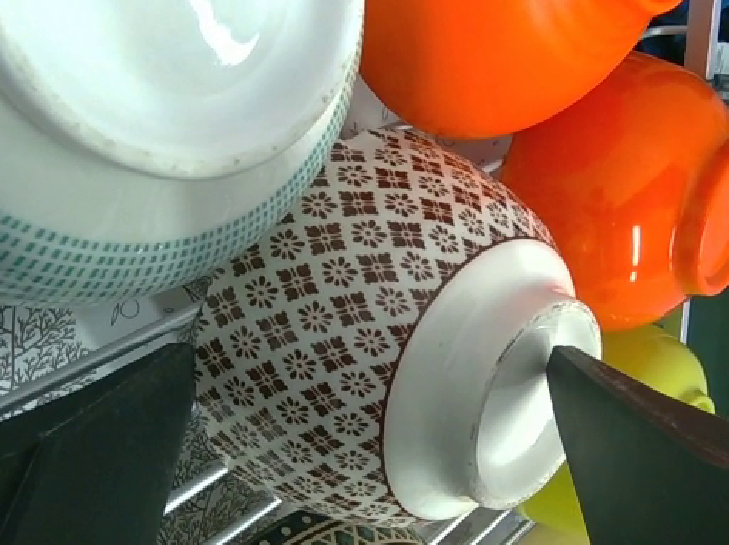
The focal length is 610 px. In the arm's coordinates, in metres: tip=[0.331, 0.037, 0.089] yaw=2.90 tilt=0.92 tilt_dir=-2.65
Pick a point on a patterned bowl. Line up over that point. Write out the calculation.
Patterned bowl: at (342, 327)
Spot straight below the gripper: (370, 360)
Offset right in the picture: about -0.017 m
Offset up in the picture: about 0.016 m
Picture right, in the arm's axes = (cos(yaw), sin(yaw)) = (cos(2.90), sin(2.90)) = (-0.971, 0.239)
Picture up, in the arm's axes = (-sin(yaw), cos(yaw)) = (-0.239, -0.971)
Move = offset right * picture right + offset up * picture up = -0.017 * (-0.971, 0.239) + 0.016 * (-0.239, -0.971) = (0.013, -0.020) m
New position = tip + move = (0.331, 0.037) + (0.013, -0.020) = (0.344, 0.017) m
Length of the move = sqrt(0.013^2 + (-0.020)^2) = 0.024 m
Already lined up (within 0.02 m)? 0.024 >= 0.02, so no
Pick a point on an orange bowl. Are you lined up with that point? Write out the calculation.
Orange bowl: at (621, 205)
Spot straight below the gripper: (370, 360)
Offset right in the picture: about 0.091 m
Offset up in the picture: about 0.030 m
Picture right, in the arm's axes = (cos(yaw), sin(yaw)) = (cos(2.90), sin(2.90)) = (-0.971, 0.239)
Picture up, in the arm's axes = (-sin(yaw), cos(yaw)) = (-0.239, -0.971)
Move = offset right * picture right + offset up * picture up = 0.091 * (-0.971, 0.239) + 0.030 * (-0.239, -0.971) = (-0.096, -0.007) m
New position = tip + move = (0.331, 0.037) + (-0.096, -0.007) = (0.235, 0.030) m
Length of the move = sqrt((-0.096)^2 + (-0.007)^2) = 0.096 m
Lined up (within 0.02 m)? 0.096 >= 0.02, so no
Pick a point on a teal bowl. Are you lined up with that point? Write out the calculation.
Teal bowl: at (127, 97)
Spot straight below the gripper: (370, 360)
Offset right in the picture: about -0.065 m
Offset up in the picture: about 0.062 m
Picture right, in the arm's axes = (cos(yaw), sin(yaw)) = (cos(2.90), sin(2.90)) = (-0.971, 0.239)
Picture up, in the arm's axes = (-sin(yaw), cos(yaw)) = (-0.239, -0.971)
Move = offset right * picture right + offset up * picture up = -0.065 * (-0.971, 0.239) + 0.062 * (-0.239, -0.971) = (0.048, -0.076) m
New position = tip + move = (0.331, 0.037) + (0.048, -0.076) = (0.379, -0.039) m
Length of the move = sqrt(0.048^2 + (-0.076)^2) = 0.090 m
Lined up (within 0.02 m)? 0.090 >= 0.02, so no
